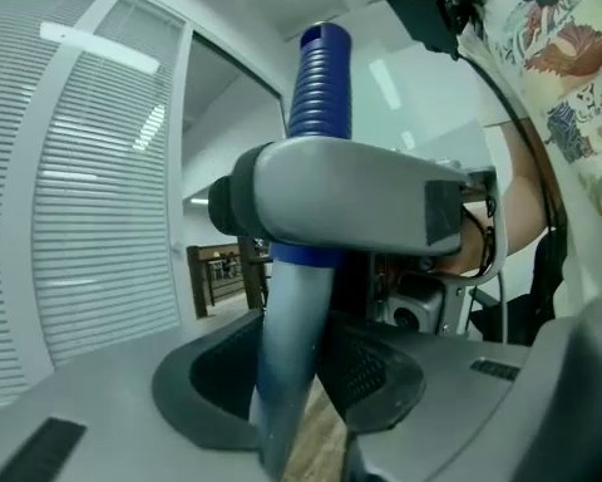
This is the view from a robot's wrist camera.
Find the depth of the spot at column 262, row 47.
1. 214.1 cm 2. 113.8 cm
2. 113.8 cm
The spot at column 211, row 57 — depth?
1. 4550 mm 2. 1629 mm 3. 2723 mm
2. 1629 mm
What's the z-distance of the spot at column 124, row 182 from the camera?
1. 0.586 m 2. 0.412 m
2. 0.412 m
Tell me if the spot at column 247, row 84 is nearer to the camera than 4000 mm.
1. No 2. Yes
2. Yes
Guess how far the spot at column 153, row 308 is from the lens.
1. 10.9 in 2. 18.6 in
2. 18.6 in
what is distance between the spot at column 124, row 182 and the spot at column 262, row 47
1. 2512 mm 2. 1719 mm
2. 1719 mm
